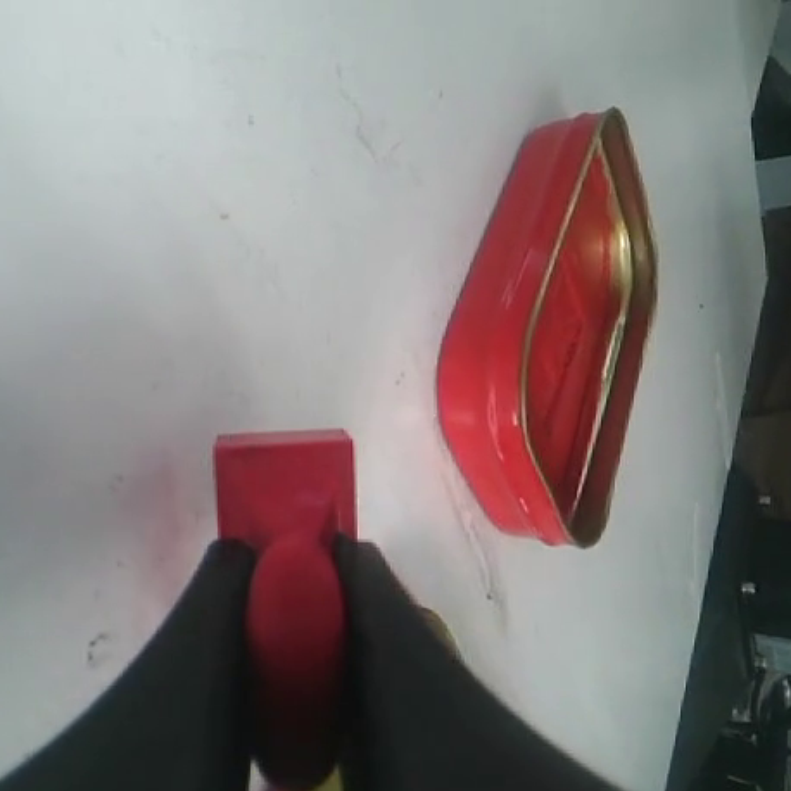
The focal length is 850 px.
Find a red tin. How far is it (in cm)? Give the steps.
Location: (569, 180)
Endpoints: (502, 527), (596, 114)
Size in the image = √((596 - 502)² + (527 - 114)²) = 424 px
Real size ≈ 12.5 cm
Distance = focal length · real size / size in the image = 850 · 12.5 / 424 = 25.1 cm
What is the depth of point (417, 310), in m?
0.210
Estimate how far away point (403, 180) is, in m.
0.206
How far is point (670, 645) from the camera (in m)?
0.410
